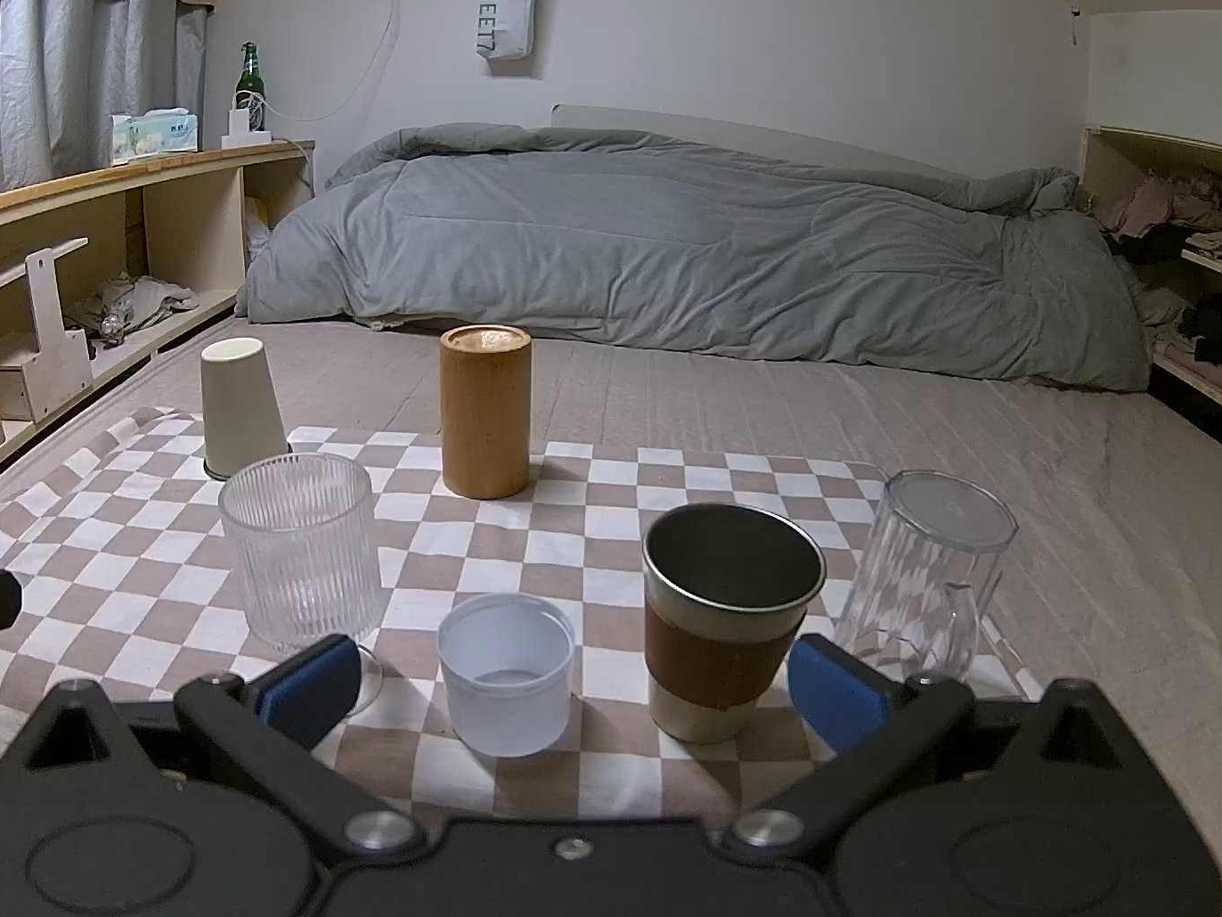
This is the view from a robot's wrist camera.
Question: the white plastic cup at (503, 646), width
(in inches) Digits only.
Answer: 2.3

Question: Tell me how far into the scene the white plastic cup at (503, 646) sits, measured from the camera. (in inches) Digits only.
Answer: 13.1

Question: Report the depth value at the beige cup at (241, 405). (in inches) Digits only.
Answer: 19.6

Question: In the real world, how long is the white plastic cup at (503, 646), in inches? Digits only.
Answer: 3.3

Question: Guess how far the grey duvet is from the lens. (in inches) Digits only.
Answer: 44.0

